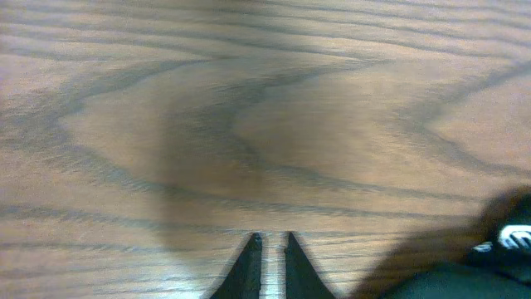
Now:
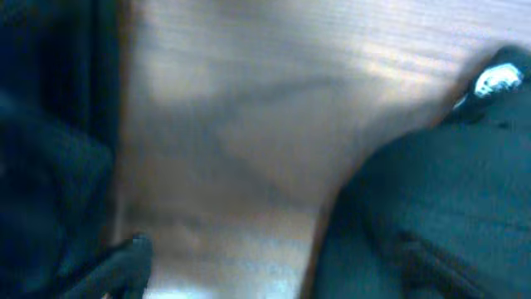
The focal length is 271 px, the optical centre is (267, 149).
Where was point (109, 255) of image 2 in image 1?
on the gripper
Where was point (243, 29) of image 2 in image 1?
[93, 15]
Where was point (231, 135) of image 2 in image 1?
[83, 121]
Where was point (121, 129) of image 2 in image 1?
out of view
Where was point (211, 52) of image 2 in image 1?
[60, 41]
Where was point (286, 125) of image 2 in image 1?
[139, 107]
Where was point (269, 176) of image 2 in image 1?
[123, 157]
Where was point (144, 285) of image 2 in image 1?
on the gripper
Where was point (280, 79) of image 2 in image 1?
[133, 62]
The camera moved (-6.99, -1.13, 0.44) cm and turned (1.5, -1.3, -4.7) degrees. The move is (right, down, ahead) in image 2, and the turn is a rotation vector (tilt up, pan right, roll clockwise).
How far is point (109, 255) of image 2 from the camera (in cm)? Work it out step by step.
Same point in image 1: it moves with the camera, so can't triangulate
Depth by eye ≈ 7.4 cm
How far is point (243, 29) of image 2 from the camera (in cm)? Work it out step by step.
Same point in image 1: (93, 15)
Lens distortion: small
With the camera's turn undone = (93, 15) rotated by (-1.5, 1.3, 4.7) degrees = (115, 12)
Shift in x = 115 - 243 = -128 px
Pixels from centre = 115 - 267 = -152 px
Depth = (focal length × move right - pixels from centre × move ahead) / shift = (271 × (-6.99) - (-152) × 0.44) / (-128) = (-1894.29 - (-66.88)) / (-128) = -1827.41 / (-128) = 14.3 cm
